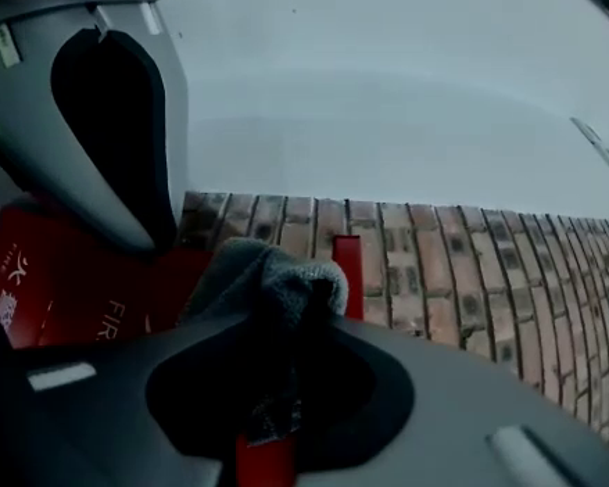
Input: Is the cloth seen at (x=257, y=272) more distant from the camera than 2.2 inches?
Output: Yes.
Input: How far is the cloth seen at (x=257, y=272) from the spot at pixel (x=219, y=200)? Answer in a sentence.
Output: The estimated distance from the spot at pixel (x=219, y=200) to the cloth seen at (x=257, y=272) is 13.4 inches.
Input: From the camera, how far is the spot at pixel (x=341, y=125)? Answer in a sentence.
Output: The spot at pixel (x=341, y=125) sits 10.9 inches from the camera.
